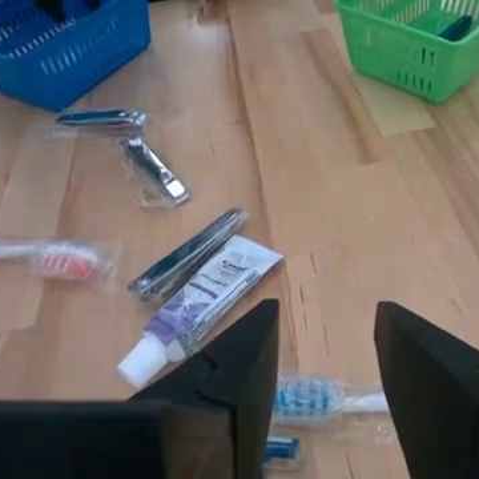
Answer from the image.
> How much does the wrist need to advance for the fingertips to be even with the tube at pixel x=190, y=313? Use centimetres. Tell me briefly.
About 9.6 cm along the axis.
> How far left or right of the fingertips is the tube at pixel x=190, y=313? Use centimetres. Tell me briefly.
About 6.3 cm to the left.
